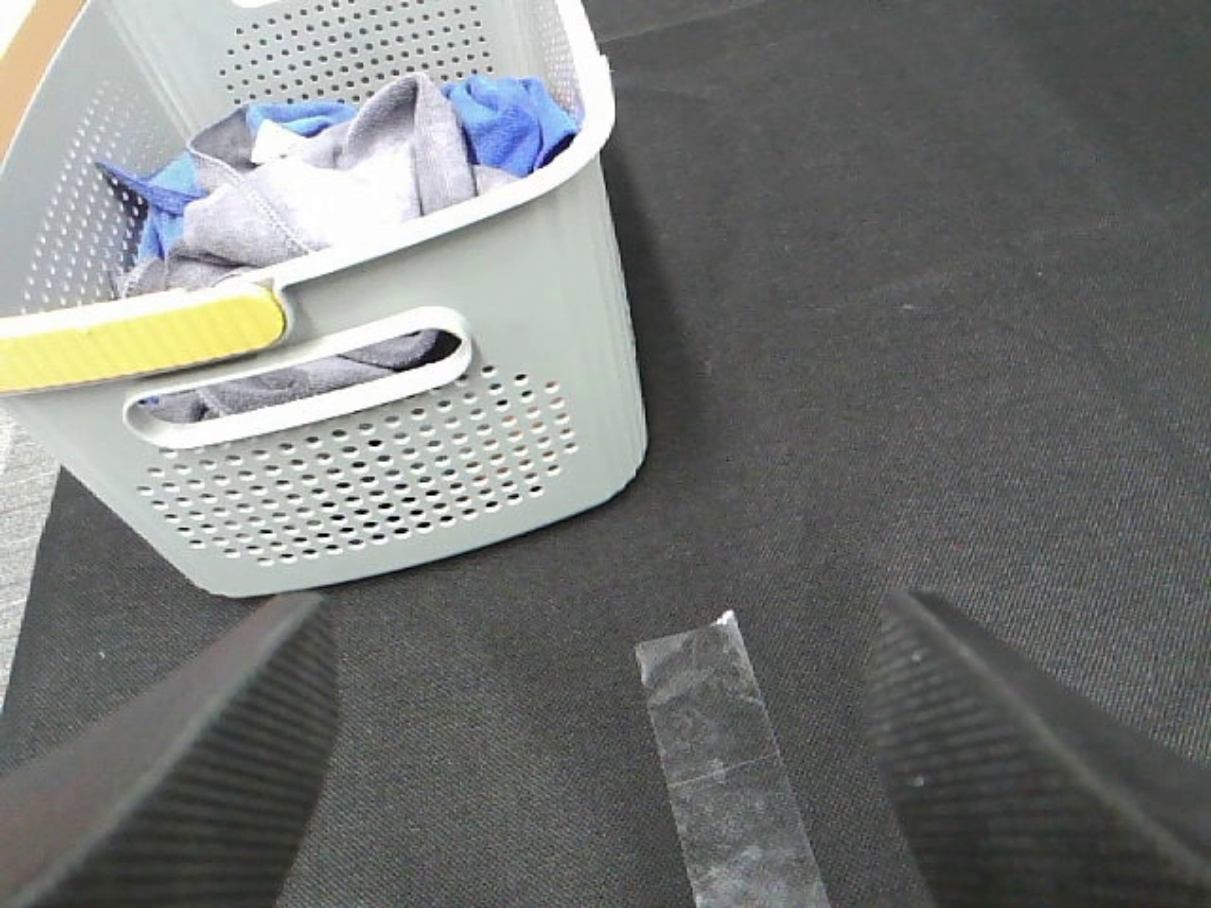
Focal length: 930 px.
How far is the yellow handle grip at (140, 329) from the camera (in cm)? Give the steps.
True span: about 2.5 cm
Edges: (136, 299), (147, 376)
Apparent span = sqrt((147 - 136)^2 + (376 - 299)^2) = 78 px
Distance = focal length * true span / apparent span = 930 * 2.5 / 78 = 29.8 cm
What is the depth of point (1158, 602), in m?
0.37
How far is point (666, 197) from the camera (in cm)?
58.6
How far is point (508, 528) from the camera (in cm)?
42.9
